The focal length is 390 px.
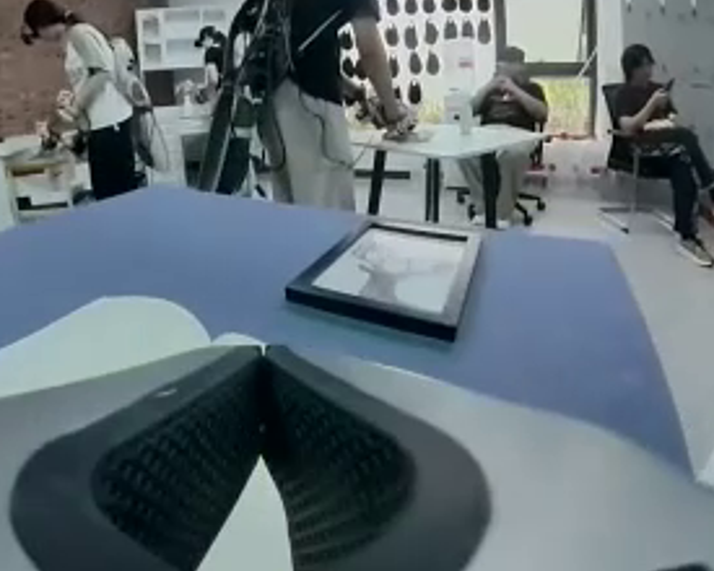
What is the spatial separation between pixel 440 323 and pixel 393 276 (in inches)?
3.55

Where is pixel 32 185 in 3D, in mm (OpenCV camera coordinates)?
(-1799, -444, 1690)

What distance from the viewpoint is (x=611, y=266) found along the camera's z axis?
428 millimetres

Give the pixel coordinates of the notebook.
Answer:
(42, 349)

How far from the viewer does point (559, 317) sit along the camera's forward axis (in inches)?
13.75

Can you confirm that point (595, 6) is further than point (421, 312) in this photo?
Yes

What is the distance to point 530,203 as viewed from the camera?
3.07 m

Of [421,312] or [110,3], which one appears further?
[110,3]

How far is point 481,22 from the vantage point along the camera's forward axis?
3.19 metres

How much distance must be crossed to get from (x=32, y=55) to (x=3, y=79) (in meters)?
0.36

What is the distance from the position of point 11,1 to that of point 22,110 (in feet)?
3.24

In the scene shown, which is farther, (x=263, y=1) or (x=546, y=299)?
(x=263, y=1)

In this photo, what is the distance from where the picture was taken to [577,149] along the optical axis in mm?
3173

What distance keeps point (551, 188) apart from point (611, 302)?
3464mm

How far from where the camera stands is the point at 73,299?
347 millimetres

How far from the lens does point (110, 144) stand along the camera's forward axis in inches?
66.12

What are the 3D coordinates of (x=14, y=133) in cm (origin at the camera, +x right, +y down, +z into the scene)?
(-290.1, -110.3, 237.3)

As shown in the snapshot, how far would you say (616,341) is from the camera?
315 mm
